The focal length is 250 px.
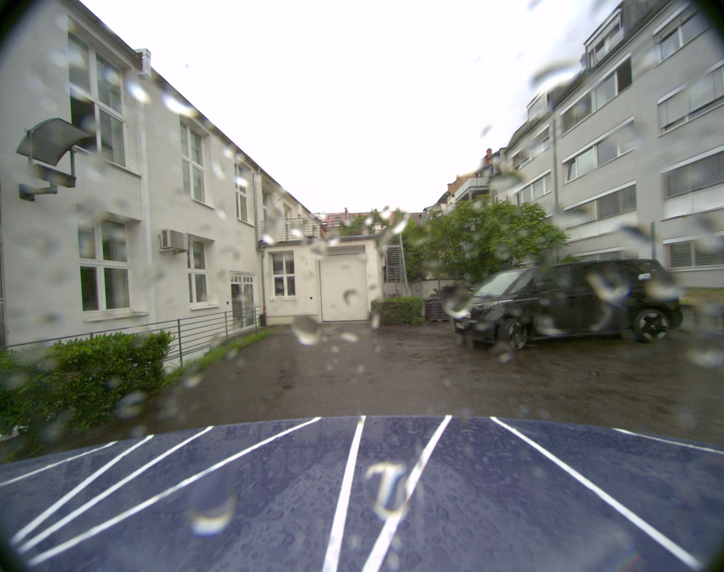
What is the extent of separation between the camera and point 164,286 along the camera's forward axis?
7.24 m

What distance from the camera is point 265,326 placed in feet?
39.7

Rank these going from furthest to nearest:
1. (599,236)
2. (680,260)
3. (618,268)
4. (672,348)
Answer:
(599,236), (618,268), (680,260), (672,348)

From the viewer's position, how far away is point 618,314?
538 cm

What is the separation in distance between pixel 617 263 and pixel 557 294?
12513 mm

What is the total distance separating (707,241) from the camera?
32.2ft

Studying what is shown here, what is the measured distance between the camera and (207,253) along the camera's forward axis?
9323 mm

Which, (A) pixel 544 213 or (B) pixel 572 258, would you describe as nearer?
(B) pixel 572 258

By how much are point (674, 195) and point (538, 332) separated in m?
12.6

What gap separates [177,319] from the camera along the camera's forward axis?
7578mm

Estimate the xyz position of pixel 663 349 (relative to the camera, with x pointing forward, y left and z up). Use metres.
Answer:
(5.40, -6.38, -1.29)

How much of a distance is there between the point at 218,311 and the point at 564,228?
2037cm

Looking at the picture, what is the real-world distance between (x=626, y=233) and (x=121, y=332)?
20.4m

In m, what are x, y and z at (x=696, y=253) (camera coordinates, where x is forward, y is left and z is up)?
(11.96, -15.65, 1.67)

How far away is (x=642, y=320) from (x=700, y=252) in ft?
39.2

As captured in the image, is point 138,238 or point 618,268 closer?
point 138,238

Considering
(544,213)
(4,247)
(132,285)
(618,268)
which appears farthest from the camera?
(544,213)

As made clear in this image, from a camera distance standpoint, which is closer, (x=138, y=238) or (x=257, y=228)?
(x=138, y=238)

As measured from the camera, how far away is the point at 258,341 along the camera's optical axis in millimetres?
8156

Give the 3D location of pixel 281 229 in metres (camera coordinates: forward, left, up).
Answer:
(15.45, 4.98, 3.59)

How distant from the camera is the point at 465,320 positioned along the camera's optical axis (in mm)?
6183

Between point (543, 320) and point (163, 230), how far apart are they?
394 inches

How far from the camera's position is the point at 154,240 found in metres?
6.96
